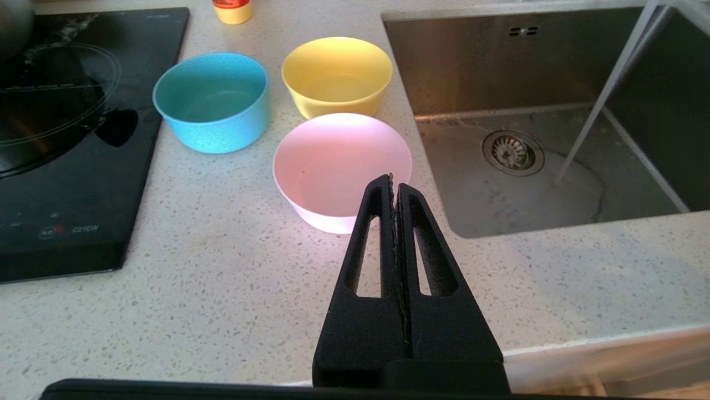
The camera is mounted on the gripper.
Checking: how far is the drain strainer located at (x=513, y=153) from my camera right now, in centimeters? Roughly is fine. approx. 71cm
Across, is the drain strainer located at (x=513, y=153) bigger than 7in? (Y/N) N
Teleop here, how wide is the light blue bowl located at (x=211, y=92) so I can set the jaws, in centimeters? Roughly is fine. approx. 11cm
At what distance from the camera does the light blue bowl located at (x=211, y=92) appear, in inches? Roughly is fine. approx. 16in
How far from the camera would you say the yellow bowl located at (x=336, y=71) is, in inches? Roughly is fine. approx. 18in
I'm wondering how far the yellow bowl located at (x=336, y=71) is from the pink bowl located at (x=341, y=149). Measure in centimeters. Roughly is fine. approx. 14cm
